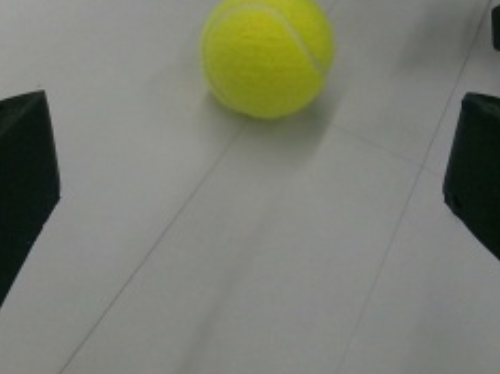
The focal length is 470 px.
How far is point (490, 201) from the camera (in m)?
0.085
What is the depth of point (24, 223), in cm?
8.6
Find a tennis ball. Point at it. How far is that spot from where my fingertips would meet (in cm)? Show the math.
Where the fingertips would meet: at (242, 136), depth ~ 10.8 cm
Tennis ball: at (268, 45), depth ~ 20.9 cm
Ahead = object depth - fingertip depth = 20.9 - 10.8 = 10.1 cm
Right of the fingertips ~ 1.6 cm
Down from the fingertips ~ -4.5 cm
Total distance = sqrt(ahead**2 + right**2 + down**2) = sqrt(10.1**2 + 1.6**2 + (-4.5)**2) = 11.2 cm
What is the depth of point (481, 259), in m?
0.214
